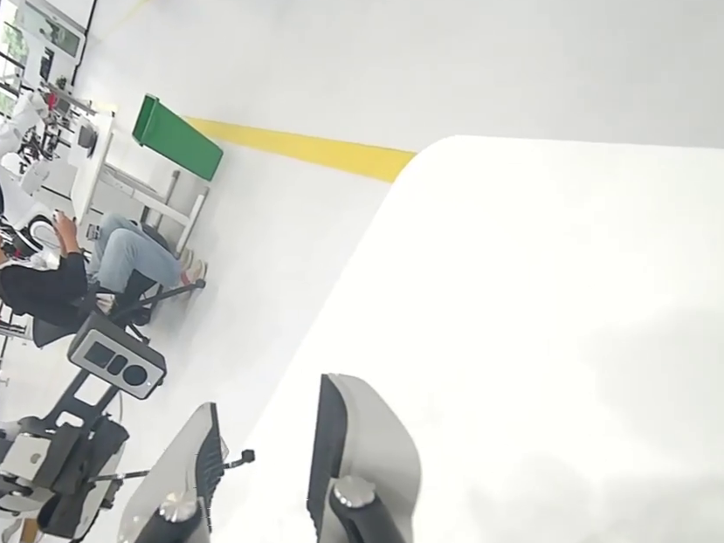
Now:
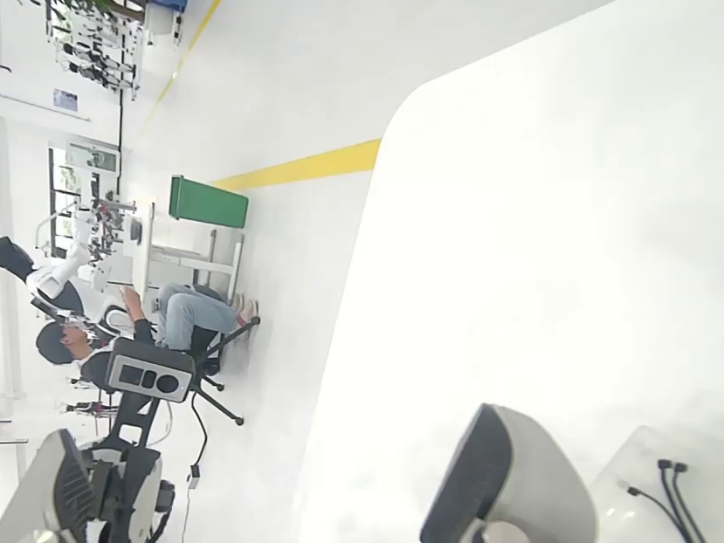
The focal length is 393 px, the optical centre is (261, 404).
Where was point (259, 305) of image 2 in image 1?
[208, 269]
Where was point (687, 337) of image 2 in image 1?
[627, 472]
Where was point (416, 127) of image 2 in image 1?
[440, 176]
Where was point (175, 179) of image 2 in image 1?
[149, 99]
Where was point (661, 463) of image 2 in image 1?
out of view
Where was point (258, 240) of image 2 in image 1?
[223, 200]
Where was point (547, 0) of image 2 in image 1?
[548, 80]
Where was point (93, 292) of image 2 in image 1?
[20, 192]
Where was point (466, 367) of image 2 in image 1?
[428, 429]
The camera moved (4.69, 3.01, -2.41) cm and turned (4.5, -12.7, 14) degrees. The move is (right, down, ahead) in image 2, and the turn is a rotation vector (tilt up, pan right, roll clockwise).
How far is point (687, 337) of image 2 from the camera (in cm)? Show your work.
In image 1: (627, 472)
Lens distortion: small
Corrected for the turn = (627, 472) rotated by (-4.5, 12.7, -14) degrees = (854, 397)
Shift in x = 854 - 687 = 167 px
Pixels from centre = 854 - 261 = 593 px
Depth = (focal length × move right - pixels from centre × move ahead) / shift = (393 × 4.69 - 593 × (-2.41)) / 167 = (1843.17 - (-1429.13)) / 167 = 3272.3 / 167 = 19.6 cm
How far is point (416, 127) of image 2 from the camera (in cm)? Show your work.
In image 1: (440, 176)
Lens distortion: small
Corrected for the turn = (440, 176) rotated by (-4.5, 12.7, -14) degrees = (480, 143)
Shift in x = 480 - 416 = 64 px
Pixels from centre = 480 - 261 = 219 px
Depth = (focal length × move right - pixels from centre × move ahead) / shift = (393 × 4.69 - 219 × (-2.41)) / 64 = (1843.17 - (-527.79)) / 64 = 2370.96 / 64 = 37.0 cm
